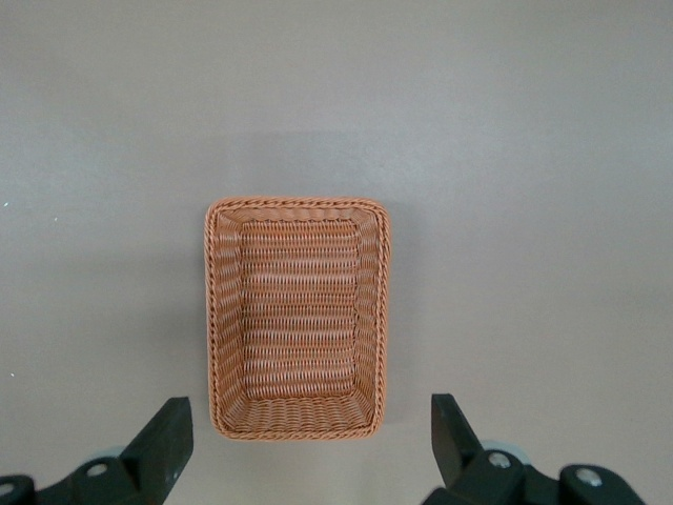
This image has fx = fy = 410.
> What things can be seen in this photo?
A woven basket, two black gripper fingers and a plain grey surface are in view.
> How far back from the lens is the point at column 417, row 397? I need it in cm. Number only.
63.4
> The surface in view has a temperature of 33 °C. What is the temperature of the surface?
The surface has a temperature of 33 °C.
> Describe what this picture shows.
An empty rectangular woven basket sits on a plain grey surface, seen from above, with two black gripper fingers at the bottom edge.
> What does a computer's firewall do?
A firewall monitors network traffic and blocks connections that its rules don't allow.
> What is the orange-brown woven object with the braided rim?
An empty wicker basket
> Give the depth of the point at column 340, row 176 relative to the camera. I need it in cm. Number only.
58.5
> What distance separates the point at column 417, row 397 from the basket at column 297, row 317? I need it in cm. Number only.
22.8
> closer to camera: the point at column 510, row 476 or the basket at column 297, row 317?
point at column 510, row 476
